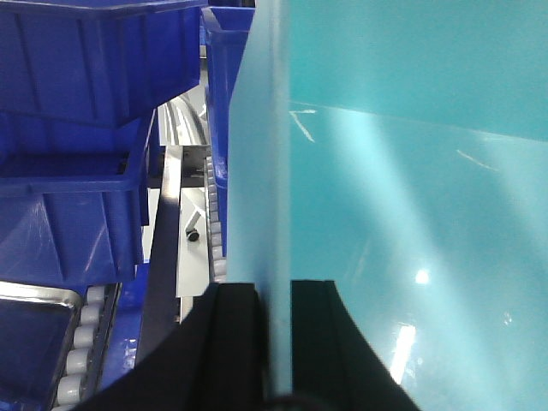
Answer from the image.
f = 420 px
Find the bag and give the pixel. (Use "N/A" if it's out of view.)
N/A
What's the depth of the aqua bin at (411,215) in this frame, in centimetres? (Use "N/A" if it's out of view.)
Looks like 23 cm.
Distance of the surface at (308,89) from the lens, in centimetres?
About 26 cm.
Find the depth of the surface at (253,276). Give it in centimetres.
About 14 cm from the camera.
